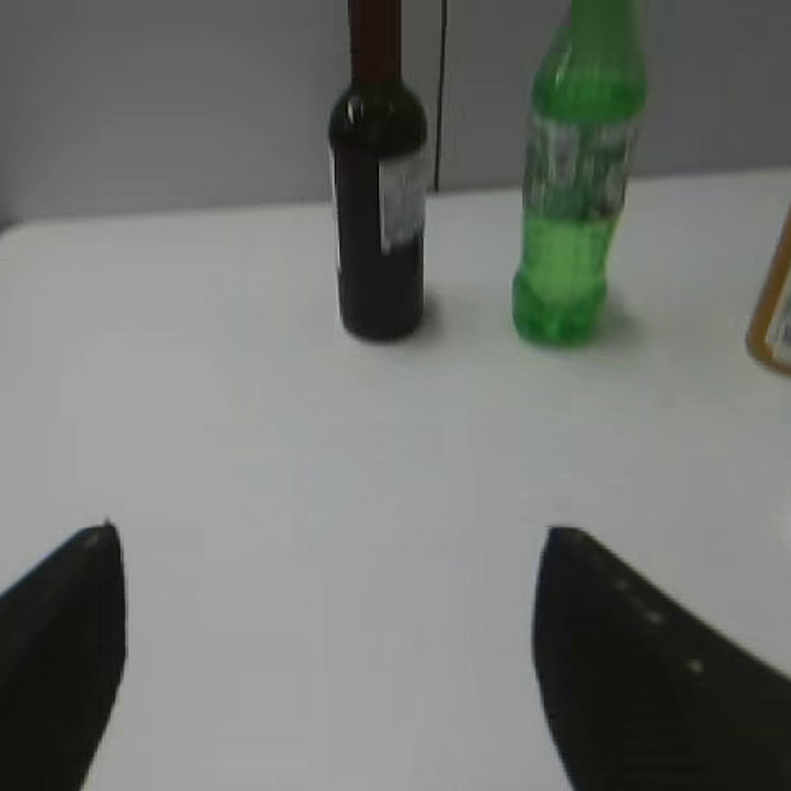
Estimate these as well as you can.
I need to move sideways to line up with the bottle seen at x=589, y=91, and the move is 15.0 cm right.
Projected onto the approach axis, the distance from the fingertips to the bottle seen at x=589, y=91 comes to 38.0 cm.
In the camera picture, the jaws need to travel toward the bottle seen at x=589, y=91 by going up.
